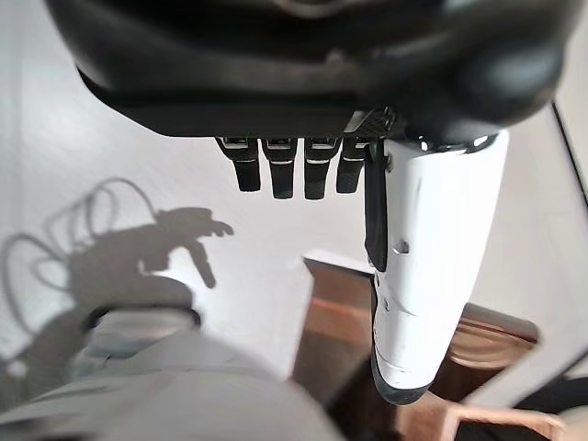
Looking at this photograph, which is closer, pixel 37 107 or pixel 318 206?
pixel 37 107

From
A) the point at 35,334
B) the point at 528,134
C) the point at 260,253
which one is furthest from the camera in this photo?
the point at 528,134

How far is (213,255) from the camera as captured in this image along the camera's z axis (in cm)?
62.8

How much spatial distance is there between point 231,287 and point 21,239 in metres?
0.36

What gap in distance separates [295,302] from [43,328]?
1.510 ft

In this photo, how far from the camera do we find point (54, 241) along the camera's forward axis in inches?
20.17

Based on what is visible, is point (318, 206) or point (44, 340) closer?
point (44, 340)

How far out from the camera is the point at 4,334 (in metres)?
0.47

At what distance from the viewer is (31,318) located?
0.49 metres

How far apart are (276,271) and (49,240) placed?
1.382 feet

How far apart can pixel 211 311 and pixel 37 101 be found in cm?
49.9

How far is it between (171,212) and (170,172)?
0.275 ft

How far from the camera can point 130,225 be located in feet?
1.86

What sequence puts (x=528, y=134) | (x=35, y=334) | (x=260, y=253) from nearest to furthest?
(x=35, y=334) → (x=260, y=253) → (x=528, y=134)

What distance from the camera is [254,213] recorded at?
681 mm

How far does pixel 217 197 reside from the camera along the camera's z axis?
64.8 cm

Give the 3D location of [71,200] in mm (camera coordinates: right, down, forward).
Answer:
(-411, -29, 531)

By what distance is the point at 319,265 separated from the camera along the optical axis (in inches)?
29.06

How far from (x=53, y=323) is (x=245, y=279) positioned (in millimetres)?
333

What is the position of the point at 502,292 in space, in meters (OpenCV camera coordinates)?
(0.678, 0.256, 1.011)

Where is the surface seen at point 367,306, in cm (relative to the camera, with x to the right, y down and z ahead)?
(17.0, 23.5, 78.4)

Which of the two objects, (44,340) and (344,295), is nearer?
(44,340)

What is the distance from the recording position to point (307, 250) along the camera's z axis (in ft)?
2.39
